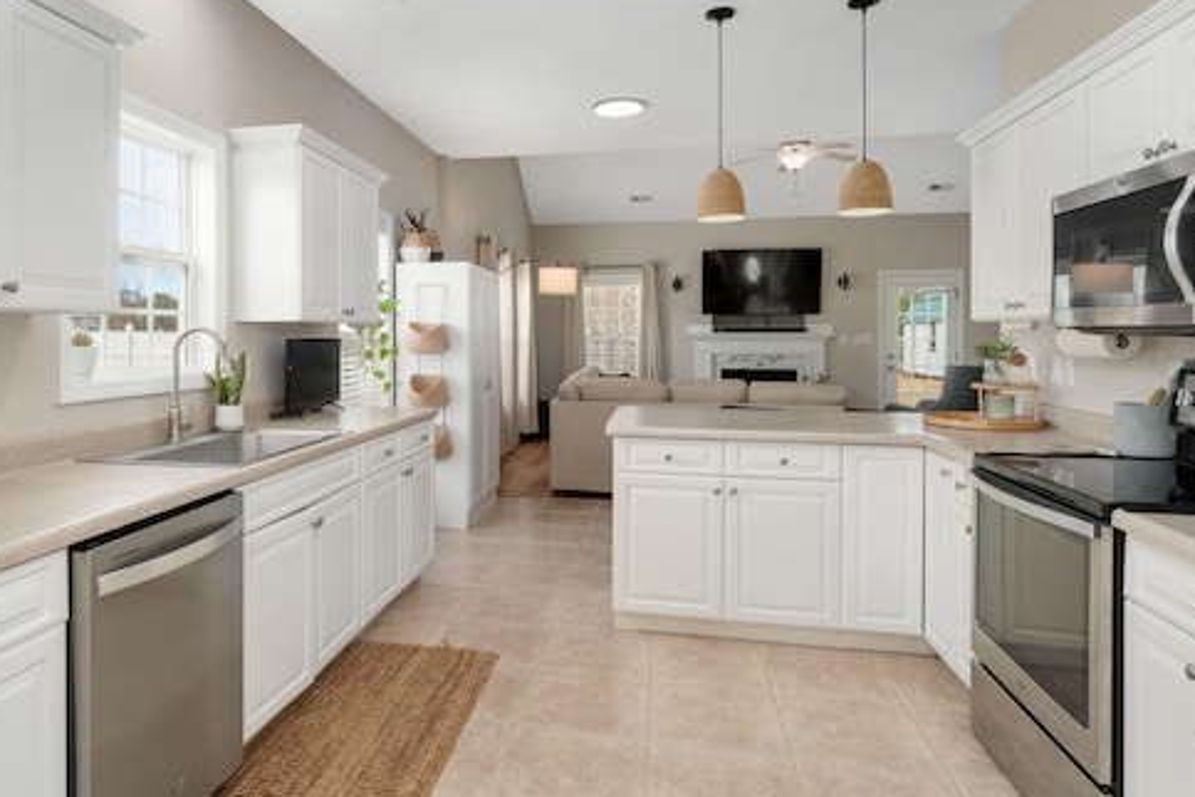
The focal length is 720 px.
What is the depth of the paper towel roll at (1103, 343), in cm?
264.6
